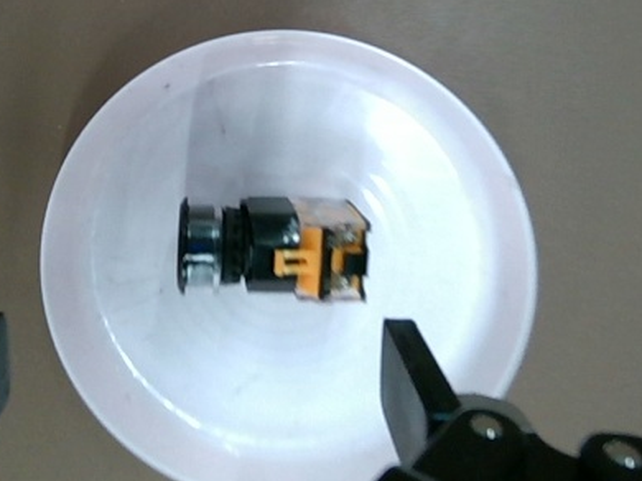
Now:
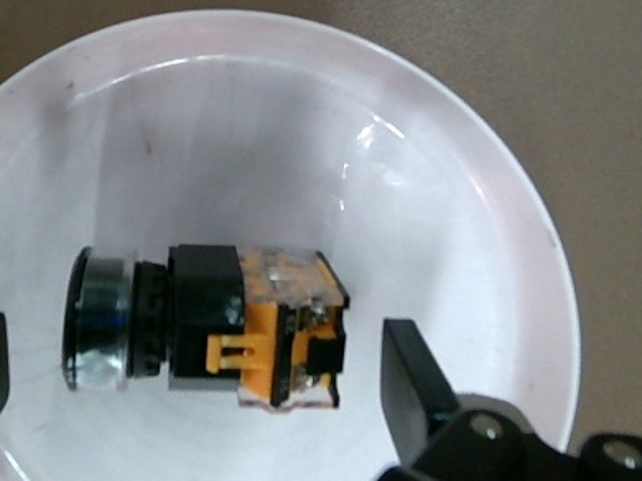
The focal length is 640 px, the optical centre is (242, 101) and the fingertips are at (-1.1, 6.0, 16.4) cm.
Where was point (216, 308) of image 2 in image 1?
[279, 232]
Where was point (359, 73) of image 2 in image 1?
[374, 72]
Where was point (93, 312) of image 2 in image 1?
[196, 239]
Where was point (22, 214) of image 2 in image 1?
[134, 179]
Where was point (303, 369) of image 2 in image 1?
[340, 274]
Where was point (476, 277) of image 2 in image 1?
[462, 216]
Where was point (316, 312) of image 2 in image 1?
[348, 235]
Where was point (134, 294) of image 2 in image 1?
[223, 226]
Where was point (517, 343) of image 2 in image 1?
[494, 263]
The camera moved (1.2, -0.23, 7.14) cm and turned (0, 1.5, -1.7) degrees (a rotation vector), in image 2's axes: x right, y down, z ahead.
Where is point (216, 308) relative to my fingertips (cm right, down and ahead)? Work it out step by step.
Match in image 1: (279, 232)
Lens distortion: small
Corrected for the turn = (279, 232) rotated by (0, -1.5, 1.7) degrees = (258, 233)
Parallax in y = 233 - 308 = -75 px
Pixels from centre = 233 - 101 = 132 px
Depth = (focal length · move down - pixels from centre · move ahead) / parallax = (640 · (-0.23) - 132 · 7.14) / (-75) = (-147.2 - 942.48) / (-75) = -1089.68 / (-75) = 14.5 cm
Right of the camera = (x - centre x) · depth / focal length = (216 - 242) · 14.5 / 640 = -0.6 cm
Down from the camera = (y - centre y) · depth / focal length = (308 - 101) · 14.5 / 640 = 4.7 cm
Offset = (right, down, depth) - fingertips = (-0.6, 4.7, 14.5) - (-1.1, 6.0, 16.4) = (0.5, -1.3, -1.9) cm
Would closing now pinch that exact spot? maybe
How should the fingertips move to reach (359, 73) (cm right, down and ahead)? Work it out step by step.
Match in image 1: (374, 72)
Lens distortion: small
Corrected for the turn = (374, 72) rotated by (0, -1.5, 1.7) degrees = (357, 76)
Parallax in y = 76 - 73 = 3 px, too small to triangulate
Depth ≈ 16.8 cm
Right of the camera = (x - centre x) · depth / focal length = (359 - 242) · 16.8 / 640 = 3.1 cm
Down from the camera = (y - centre y) · depth / focal length = (73 - 101) · 16.8 / 640 = -0.7 cm
Offset = (right, down, depth) - fingertips = (3.1, -0.7, 16.8) - (-1.1, 6.0, 16.4) = (4.2, -6.7, 0.4) cm
Would closing now pinch that exact spot? no
